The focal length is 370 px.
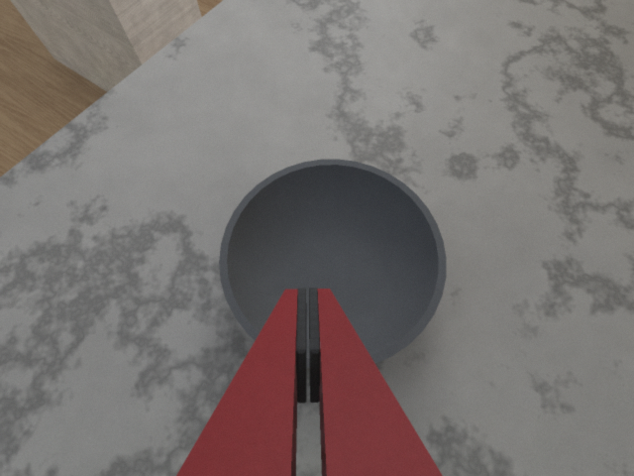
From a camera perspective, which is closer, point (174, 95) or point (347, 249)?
point (347, 249)

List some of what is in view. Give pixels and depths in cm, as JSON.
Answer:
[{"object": "bowl", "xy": [338, 250], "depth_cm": 16.4}]

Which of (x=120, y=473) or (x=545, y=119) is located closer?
(x=120, y=473)

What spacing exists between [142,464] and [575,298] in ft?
0.60

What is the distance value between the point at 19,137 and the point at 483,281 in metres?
1.71

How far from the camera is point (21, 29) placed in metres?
1.60

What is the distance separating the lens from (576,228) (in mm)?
173

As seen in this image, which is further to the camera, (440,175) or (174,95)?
(174,95)

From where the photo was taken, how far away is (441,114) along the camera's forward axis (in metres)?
0.20

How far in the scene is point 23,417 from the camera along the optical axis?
0.14 meters

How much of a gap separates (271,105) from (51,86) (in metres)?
1.70

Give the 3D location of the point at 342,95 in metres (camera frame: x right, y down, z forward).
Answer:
(0.014, -0.080, 0.208)

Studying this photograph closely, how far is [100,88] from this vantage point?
1456 mm

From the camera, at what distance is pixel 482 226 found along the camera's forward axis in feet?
0.57

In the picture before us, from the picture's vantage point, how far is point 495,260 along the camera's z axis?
6.54 inches

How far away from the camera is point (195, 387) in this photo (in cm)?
14.5

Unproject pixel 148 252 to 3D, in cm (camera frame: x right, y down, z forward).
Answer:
(-7.7, 0.7, 16.9)

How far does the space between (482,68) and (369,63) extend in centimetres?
6.6
